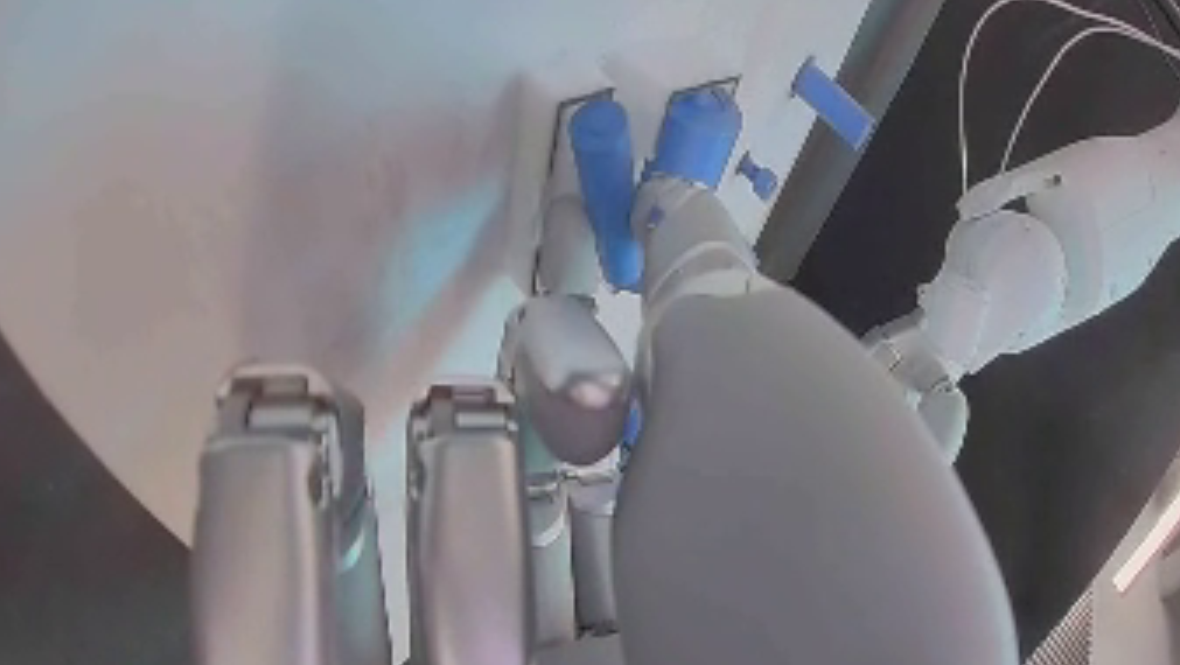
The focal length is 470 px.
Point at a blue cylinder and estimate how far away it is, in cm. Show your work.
Pixel: (814, 89)
Edges: (799, 73), (866, 140)
Size in pixels = √((866 − 799)² + (140 − 73)²) = 95 px
True size ≈ 4.4 cm
Distance = focal length × true size ÷ size in pixels = 470 × 4.4 ÷ 95 = 21.8 cm
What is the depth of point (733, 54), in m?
0.18
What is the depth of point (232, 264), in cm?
7.0
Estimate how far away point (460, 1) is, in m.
0.08
